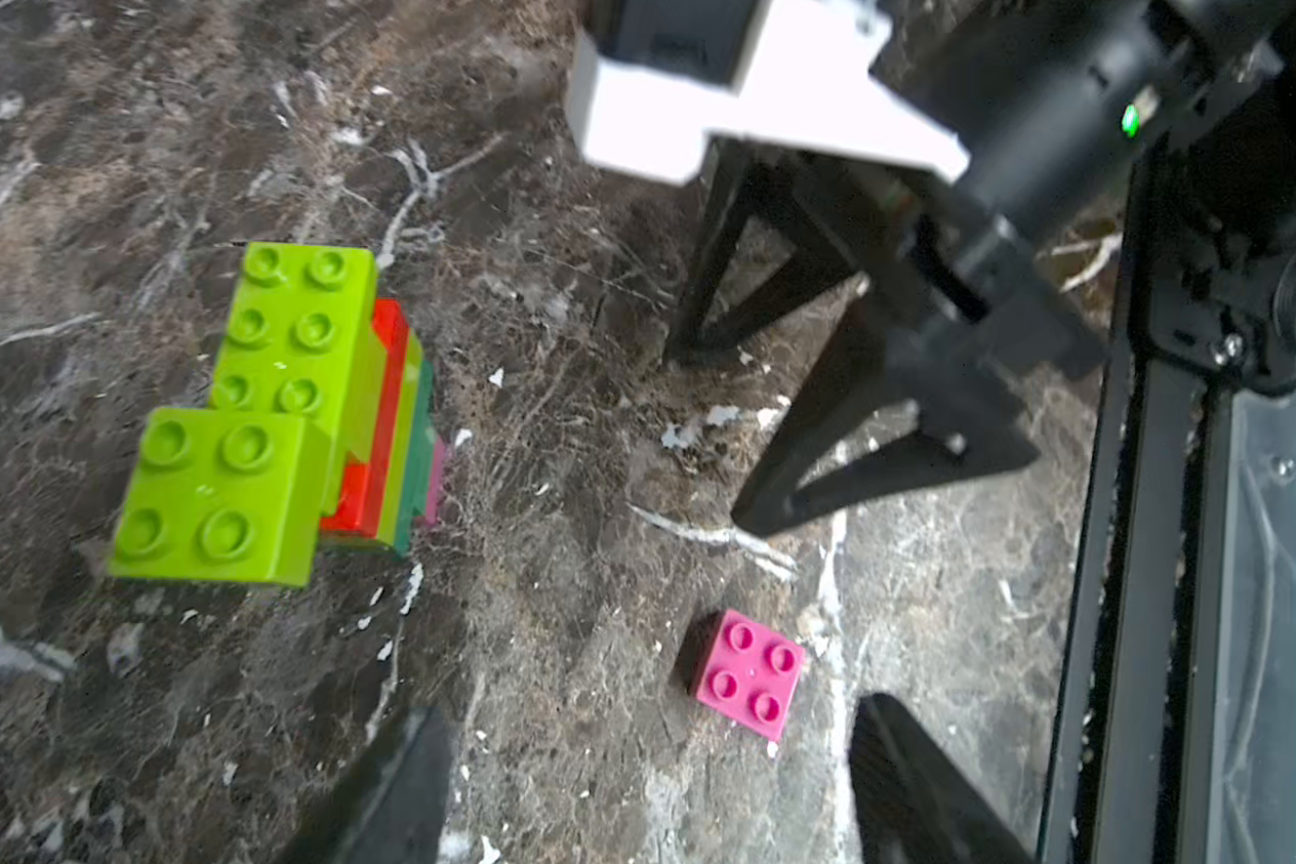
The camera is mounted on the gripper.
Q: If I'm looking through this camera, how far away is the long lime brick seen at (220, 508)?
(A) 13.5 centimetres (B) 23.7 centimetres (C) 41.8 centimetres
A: A
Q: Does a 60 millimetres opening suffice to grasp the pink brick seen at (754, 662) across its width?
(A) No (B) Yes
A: B
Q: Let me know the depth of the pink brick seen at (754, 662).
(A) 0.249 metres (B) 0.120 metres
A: A
